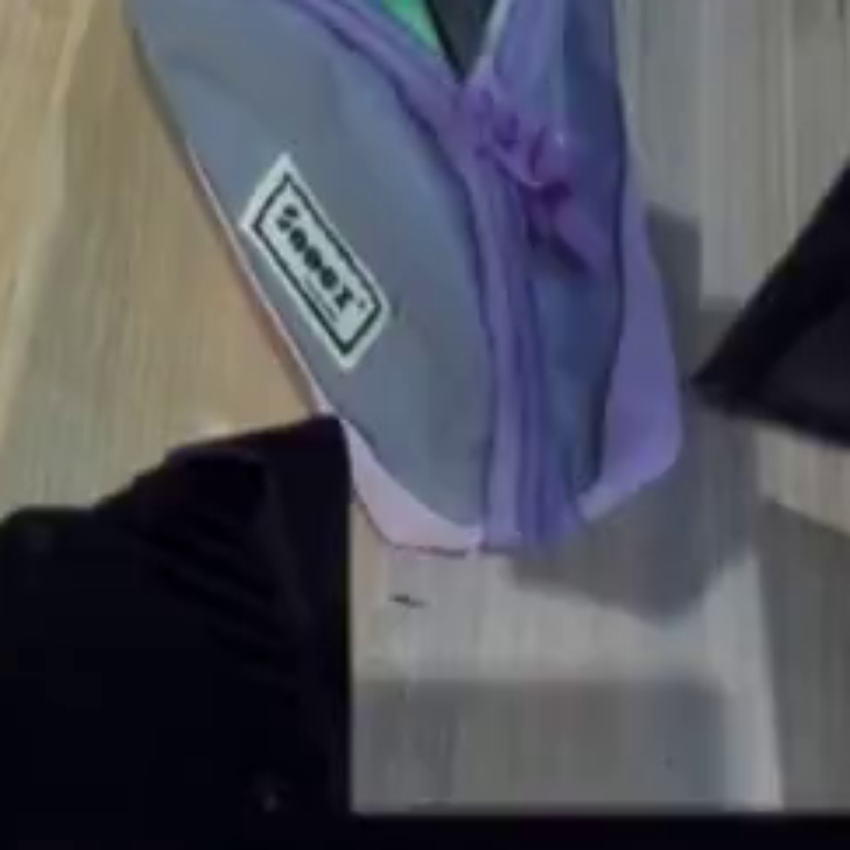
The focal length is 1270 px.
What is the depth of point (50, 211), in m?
0.305
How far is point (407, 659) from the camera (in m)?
0.271
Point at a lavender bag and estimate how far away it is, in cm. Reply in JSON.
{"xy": [390, 246], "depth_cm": 22.7}
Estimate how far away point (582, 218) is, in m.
0.241
